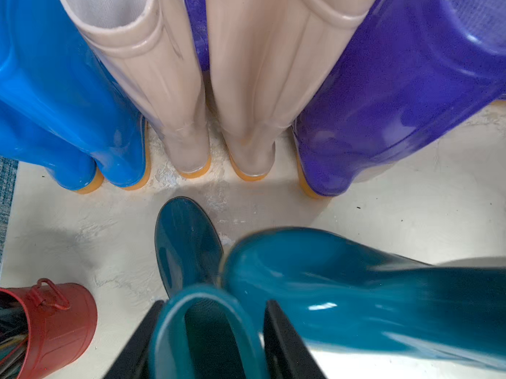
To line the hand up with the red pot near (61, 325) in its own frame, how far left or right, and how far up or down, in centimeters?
left 16.4 and down 16.0
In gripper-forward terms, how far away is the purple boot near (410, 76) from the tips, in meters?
0.084
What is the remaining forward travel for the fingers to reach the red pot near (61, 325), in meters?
0.100
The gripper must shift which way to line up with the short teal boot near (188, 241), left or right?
left
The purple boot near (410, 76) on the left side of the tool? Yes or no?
no
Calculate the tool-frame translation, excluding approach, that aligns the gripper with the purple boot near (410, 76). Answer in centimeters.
right 10.9 and up 7.2
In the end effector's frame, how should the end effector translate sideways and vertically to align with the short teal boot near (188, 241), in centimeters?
left 3.7 and down 11.9
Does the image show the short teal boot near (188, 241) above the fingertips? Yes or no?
yes
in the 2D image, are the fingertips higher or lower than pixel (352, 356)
higher
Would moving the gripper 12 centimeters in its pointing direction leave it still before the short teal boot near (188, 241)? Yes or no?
yes
